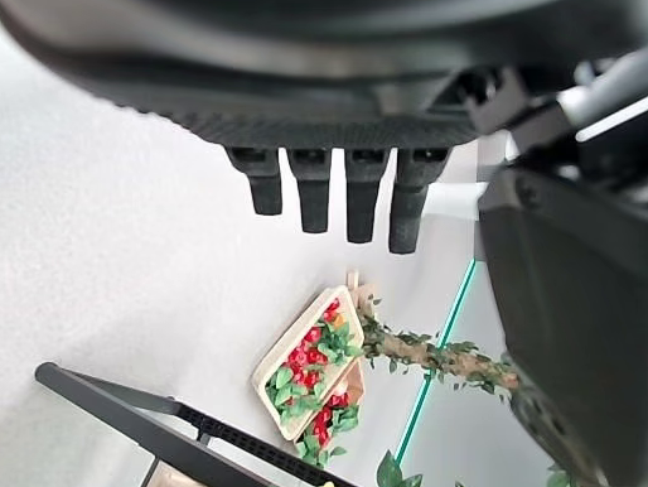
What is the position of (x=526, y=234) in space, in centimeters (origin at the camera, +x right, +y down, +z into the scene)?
(3.8, -0.2, 7.0)

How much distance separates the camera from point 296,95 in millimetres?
62

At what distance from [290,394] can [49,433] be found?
605 millimetres

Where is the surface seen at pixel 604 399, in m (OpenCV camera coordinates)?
(0.053, 0.029, 0.070)

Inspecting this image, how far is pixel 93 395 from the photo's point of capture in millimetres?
528

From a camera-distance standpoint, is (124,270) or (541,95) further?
(124,270)

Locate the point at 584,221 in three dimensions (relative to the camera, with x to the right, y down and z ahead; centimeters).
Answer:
(4.1, -0.3, 6.0)

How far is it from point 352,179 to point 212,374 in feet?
2.86

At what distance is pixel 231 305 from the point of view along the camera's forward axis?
90.7 centimetres

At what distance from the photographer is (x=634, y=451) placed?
0.225 feet

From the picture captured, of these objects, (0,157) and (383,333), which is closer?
(0,157)

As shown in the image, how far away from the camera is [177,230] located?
2.477ft

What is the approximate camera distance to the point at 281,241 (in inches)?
40.94

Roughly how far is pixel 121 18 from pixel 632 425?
0.346 feet

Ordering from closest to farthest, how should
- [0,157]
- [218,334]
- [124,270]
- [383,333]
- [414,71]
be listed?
1. [414,71]
2. [0,157]
3. [124,270]
4. [218,334]
5. [383,333]

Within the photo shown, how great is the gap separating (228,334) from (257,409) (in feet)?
0.93

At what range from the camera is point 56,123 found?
22.04 inches

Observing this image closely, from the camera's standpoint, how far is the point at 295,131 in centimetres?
8.0

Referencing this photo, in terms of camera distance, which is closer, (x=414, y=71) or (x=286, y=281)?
(x=414, y=71)

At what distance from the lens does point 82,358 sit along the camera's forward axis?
629 millimetres

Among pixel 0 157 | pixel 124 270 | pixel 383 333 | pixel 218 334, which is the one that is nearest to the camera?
pixel 0 157

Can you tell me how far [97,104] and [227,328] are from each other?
525mm

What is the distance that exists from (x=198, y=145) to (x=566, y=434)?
2.589 feet
